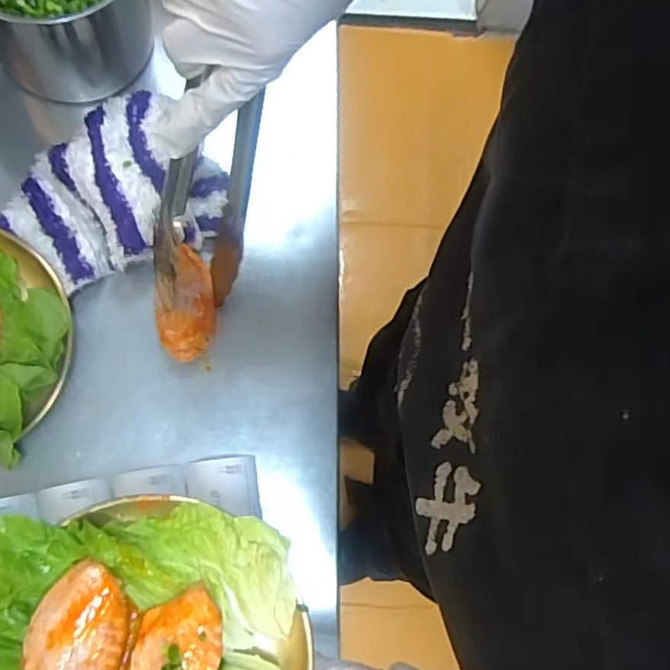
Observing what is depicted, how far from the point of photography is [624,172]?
0.162m

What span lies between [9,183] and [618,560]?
1.614 feet

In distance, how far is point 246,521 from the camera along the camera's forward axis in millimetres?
311

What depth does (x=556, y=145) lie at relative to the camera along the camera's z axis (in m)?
0.181

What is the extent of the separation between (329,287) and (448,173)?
1157 millimetres

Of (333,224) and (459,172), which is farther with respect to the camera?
(459,172)

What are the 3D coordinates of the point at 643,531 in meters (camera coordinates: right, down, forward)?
(0.074, 0.048, 0.149)

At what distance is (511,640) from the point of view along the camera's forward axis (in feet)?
0.614

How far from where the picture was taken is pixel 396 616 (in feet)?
3.694

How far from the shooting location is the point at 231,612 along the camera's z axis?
1.008 feet

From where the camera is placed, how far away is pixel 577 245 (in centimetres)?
16.9

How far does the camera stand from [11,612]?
11.07 inches

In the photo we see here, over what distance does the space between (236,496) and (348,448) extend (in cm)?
83.7

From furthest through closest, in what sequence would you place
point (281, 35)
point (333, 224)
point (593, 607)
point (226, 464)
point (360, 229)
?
point (360, 229)
point (333, 224)
point (226, 464)
point (281, 35)
point (593, 607)

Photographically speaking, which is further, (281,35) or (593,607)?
(281,35)

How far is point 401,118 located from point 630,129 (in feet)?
4.685

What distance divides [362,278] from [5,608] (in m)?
1.140

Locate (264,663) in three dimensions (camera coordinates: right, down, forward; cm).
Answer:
(-3.7, 17.2, 30.1)

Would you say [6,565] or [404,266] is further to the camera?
[404,266]

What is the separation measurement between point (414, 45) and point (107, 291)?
1.301 m

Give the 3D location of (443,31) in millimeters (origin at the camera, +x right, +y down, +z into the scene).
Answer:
(248, -705, 1522)

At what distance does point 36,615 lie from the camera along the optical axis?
28.2 centimetres

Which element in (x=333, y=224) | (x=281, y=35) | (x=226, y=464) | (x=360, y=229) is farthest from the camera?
(x=360, y=229)
